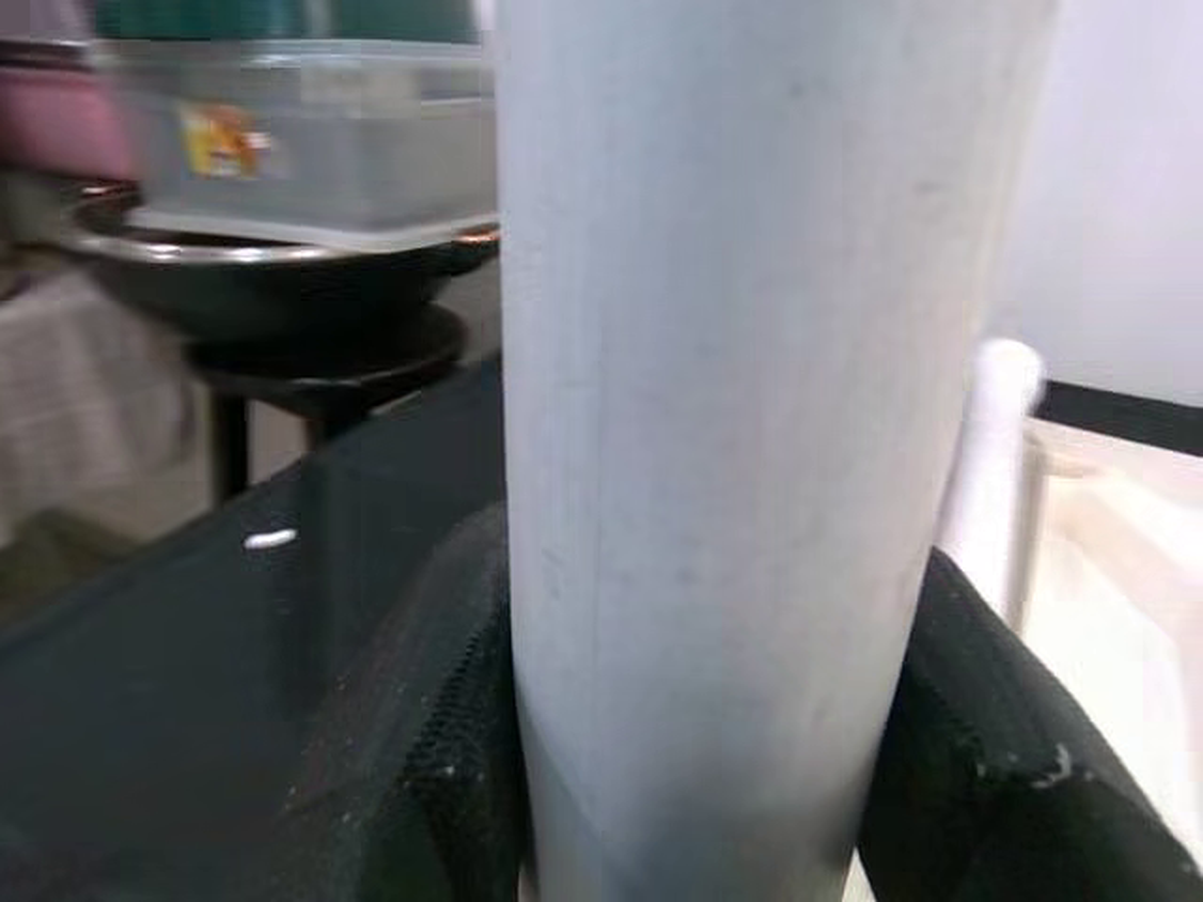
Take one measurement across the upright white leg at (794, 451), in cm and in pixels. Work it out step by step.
Actual size ≈ 3.4 cm
Opposite edges: (506, 451), (952, 451)
Size in the image = 952 − 506 = 446 px
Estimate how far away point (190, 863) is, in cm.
20.6
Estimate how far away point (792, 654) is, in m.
0.055
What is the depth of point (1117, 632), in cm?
27.7
